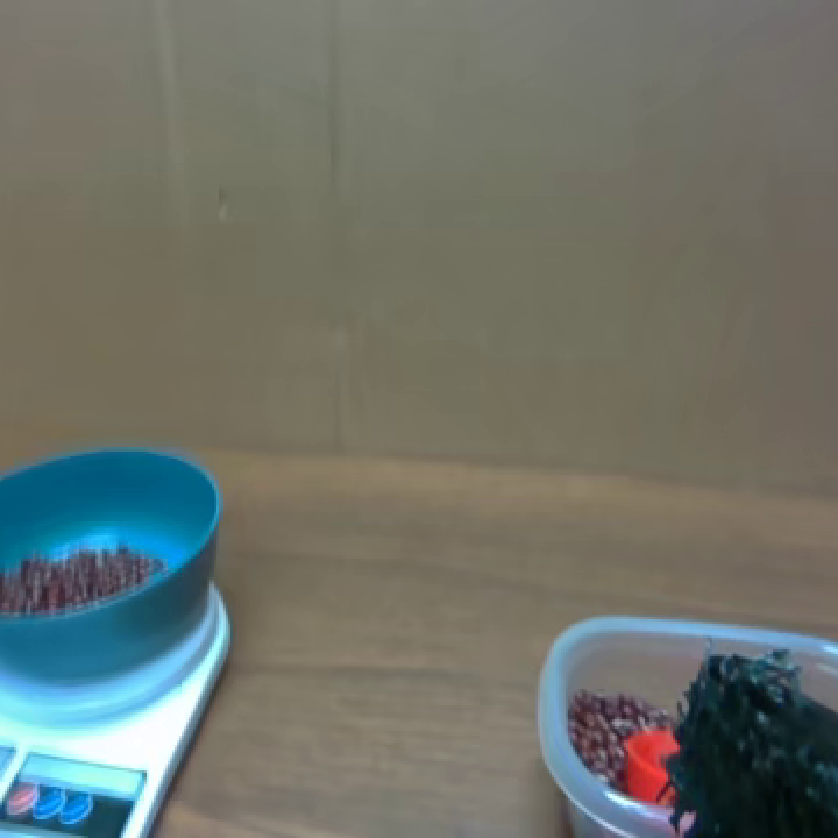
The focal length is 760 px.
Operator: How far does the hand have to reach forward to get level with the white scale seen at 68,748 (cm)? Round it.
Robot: 21
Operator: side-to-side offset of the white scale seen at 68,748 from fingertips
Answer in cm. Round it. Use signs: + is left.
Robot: +13
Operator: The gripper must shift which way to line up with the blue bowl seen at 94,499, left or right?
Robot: left
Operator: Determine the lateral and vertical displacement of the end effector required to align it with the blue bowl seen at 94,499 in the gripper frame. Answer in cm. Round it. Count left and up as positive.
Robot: [+16, -19]
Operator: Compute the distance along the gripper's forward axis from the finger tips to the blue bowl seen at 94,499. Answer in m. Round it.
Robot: 0.37
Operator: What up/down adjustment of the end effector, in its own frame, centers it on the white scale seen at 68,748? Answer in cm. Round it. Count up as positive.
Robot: -25
